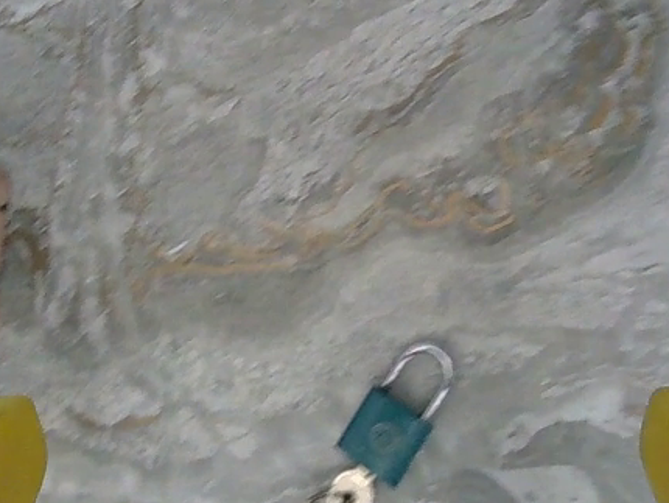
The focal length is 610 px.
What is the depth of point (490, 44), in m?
0.228
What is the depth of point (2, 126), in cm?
26.8
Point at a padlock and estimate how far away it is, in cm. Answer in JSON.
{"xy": [385, 435], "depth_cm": 20.6}
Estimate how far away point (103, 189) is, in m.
0.252
